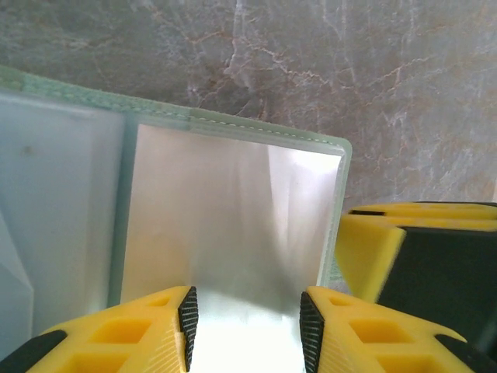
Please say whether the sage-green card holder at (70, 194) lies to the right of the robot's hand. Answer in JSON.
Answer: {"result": false}
